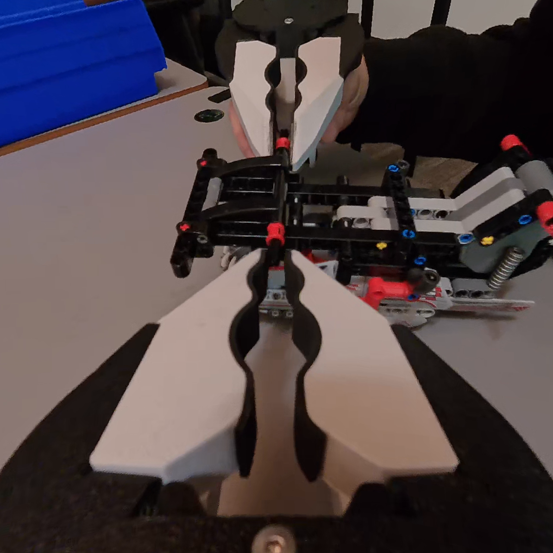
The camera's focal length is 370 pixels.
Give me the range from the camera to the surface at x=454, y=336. Roughly 216 mm.
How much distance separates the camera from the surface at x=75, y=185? Looks like 357 mm.
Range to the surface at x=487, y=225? Somewhere near 161 mm.
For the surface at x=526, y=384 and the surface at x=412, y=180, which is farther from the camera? My answer is the surface at x=412, y=180.
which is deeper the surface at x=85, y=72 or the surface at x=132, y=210 The surface at x=85, y=72 is further away.
